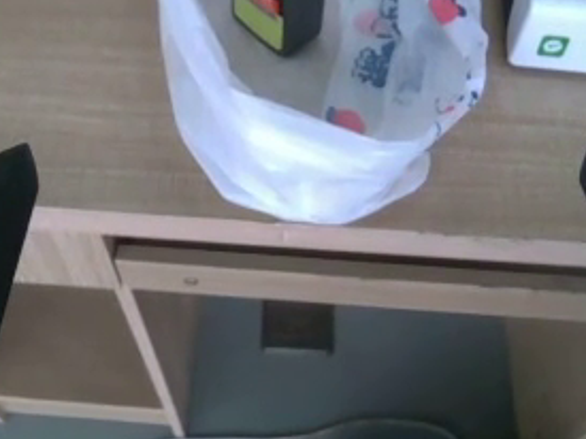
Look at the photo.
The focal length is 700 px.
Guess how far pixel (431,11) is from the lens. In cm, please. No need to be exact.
about 48 centimeters
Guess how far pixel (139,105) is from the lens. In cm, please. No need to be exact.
about 47 centimeters
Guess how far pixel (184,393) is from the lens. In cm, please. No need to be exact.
about 103 centimeters
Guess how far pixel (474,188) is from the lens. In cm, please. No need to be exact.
about 45 centimeters
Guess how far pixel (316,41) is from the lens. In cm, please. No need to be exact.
about 51 centimeters
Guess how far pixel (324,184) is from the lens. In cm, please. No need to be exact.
about 38 centimeters
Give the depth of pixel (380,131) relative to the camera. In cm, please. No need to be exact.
about 45 centimeters
